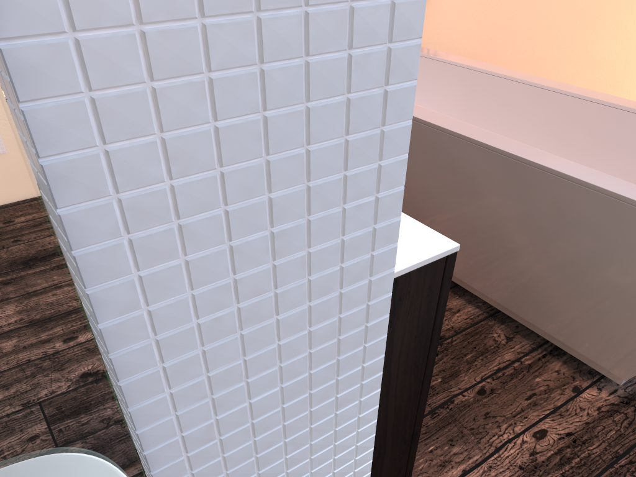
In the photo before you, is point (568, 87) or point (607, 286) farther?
point (568, 87)

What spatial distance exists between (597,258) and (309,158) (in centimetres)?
151

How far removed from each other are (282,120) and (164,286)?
8cm

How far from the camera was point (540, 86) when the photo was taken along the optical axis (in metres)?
2.25

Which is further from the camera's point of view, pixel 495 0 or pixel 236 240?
pixel 495 0

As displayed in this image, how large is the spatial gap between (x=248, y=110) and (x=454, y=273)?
197 centimetres

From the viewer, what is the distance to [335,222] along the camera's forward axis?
0.27 metres

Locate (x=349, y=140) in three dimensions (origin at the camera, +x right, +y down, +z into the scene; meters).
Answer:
(0.01, -0.05, 0.25)

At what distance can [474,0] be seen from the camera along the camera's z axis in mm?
4170

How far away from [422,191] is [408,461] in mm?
1105

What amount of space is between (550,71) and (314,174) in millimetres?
4158

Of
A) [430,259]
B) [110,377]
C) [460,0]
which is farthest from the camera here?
[460,0]

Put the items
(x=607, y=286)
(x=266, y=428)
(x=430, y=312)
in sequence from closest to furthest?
(x=266, y=428) → (x=430, y=312) → (x=607, y=286)

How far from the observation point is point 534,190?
1.62 meters

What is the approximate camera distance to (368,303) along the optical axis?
33 centimetres

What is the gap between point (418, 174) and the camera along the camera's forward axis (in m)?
2.01

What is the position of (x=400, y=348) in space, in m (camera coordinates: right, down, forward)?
(0.13, 0.14, 0.89)

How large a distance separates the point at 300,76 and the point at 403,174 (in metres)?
0.09

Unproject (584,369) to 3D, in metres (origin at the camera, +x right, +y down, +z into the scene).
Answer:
(0.89, 0.36, 1.83)

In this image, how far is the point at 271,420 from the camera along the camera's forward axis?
333 mm

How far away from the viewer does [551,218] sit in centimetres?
160

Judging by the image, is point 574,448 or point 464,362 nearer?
point 574,448

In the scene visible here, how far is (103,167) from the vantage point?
187 mm
